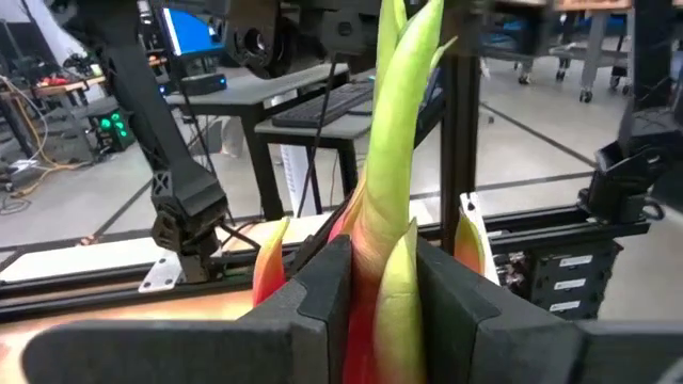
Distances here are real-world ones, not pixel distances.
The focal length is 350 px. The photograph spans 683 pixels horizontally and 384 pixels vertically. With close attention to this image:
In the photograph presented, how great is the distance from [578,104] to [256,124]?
4093 millimetres

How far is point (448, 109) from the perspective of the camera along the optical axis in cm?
39.2

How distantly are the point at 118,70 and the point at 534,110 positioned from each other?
4.22 meters

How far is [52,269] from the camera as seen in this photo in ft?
1.81

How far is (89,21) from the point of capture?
337 mm

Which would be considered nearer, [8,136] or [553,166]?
[553,166]

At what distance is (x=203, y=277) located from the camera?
0.47 metres

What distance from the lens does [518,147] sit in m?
2.95

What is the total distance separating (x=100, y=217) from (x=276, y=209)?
2209mm

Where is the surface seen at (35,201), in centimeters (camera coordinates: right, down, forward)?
(-278.3, 5.2, 308.1)

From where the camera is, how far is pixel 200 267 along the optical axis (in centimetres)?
46.7

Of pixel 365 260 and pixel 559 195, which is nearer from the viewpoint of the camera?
pixel 365 260

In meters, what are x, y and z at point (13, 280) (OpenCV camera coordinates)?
(-0.512, 0.131, 0.529)

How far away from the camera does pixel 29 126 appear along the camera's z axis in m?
3.48

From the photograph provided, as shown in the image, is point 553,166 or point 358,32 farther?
point 553,166

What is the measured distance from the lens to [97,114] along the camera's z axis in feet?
12.61

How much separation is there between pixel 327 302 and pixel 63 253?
0.72 metres
